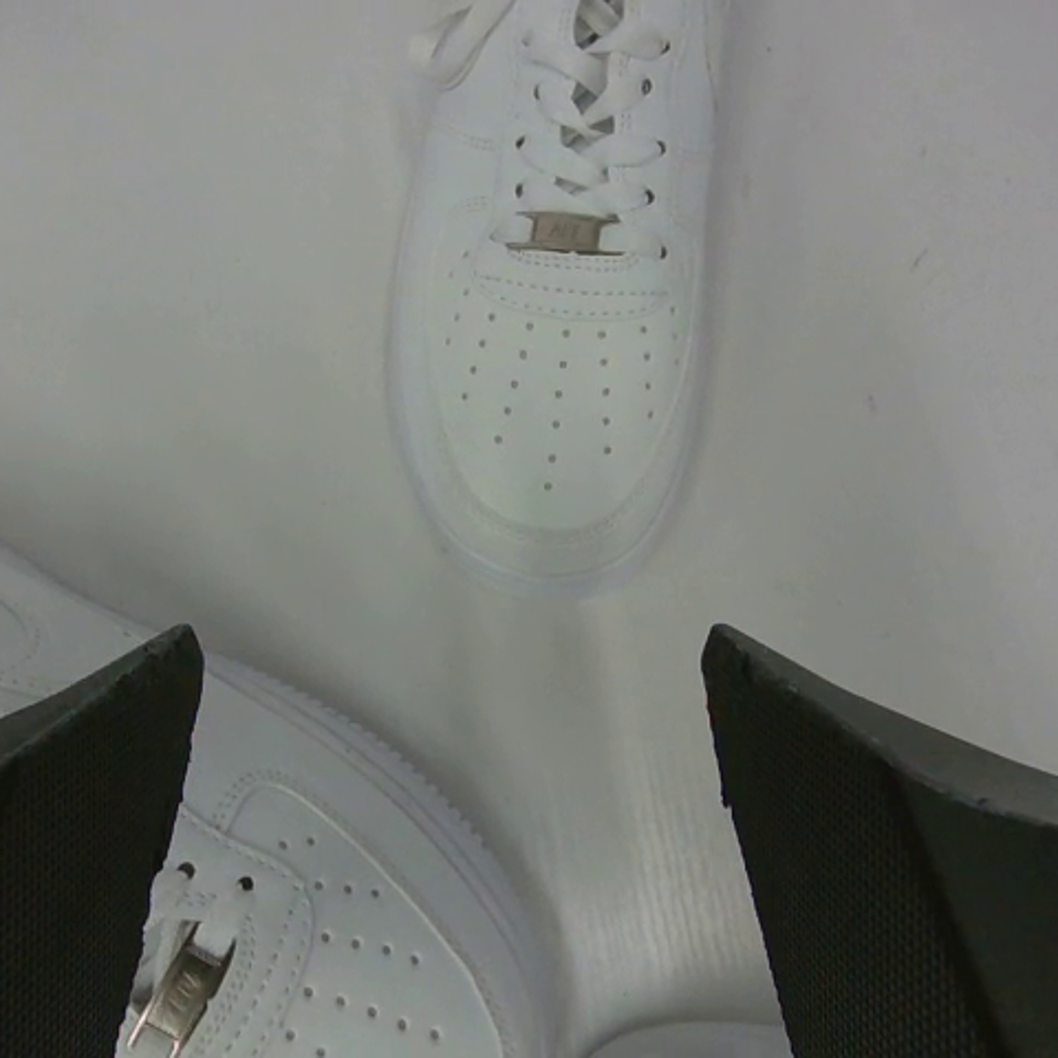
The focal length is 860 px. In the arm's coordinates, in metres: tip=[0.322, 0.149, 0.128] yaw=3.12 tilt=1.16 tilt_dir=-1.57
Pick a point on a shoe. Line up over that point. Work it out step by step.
Shoe: at (547, 281)
Where the gripper would land: (476, 709)
Gap right in the picture ≈ 0.023 m
Gap up in the picture ≈ 0.103 m
Picture right, in the arm's axes = (cos(yaw), sin(yaw)) = (cos(3.12), sin(3.12)) = (-1.000, 0.022)
Picture up, in the arm's axes = (-sin(yaw), cos(yaw)) = (-0.022, -1.000)
Move = gap right · picture right + gap up · picture up = 0.023 · (-1.000, 0.022) + 0.103 · (-0.022, -1.000) = (-0.025, -0.102) m
New position = tip + move = (0.322, 0.149) + (-0.025, -0.102) = (0.297, 0.047) m
Distance to move = √((-0.025)² + (-0.102)²) = 0.105 m
Lined up to begin with (within 0.02 m)? 0.105 ≥ 0.02, so no
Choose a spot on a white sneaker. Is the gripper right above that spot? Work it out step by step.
White sneaker: at (362, 920)
Where the gripper would land: (476, 709)
Gap right in the picture ≈ -0.025 m
Gap up in the picture ≈ -0.053 m
Picture right, in the arm's axes = (cos(yaw), sin(yaw)) = (cos(3.12), sin(3.12)) = (-1.000, 0.022)
Picture up, in the arm's axes = (-sin(yaw), cos(yaw)) = (-0.022, -1.000)
Move = gap right · picture right + gap up · picture up = -0.025 · (-1.000, 0.022) + (-0.053) · (-0.022, -1.000) = (0.026, 0.052) m
New position = tip + move = (0.322, 0.149) + (0.026, 0.052) = (0.348, 0.201) m
Distance to move = √(0.026² + 0.052²) = 0.058 m
Lined up (within 0.02 m)? 0.058 ≥ 0.02, so no
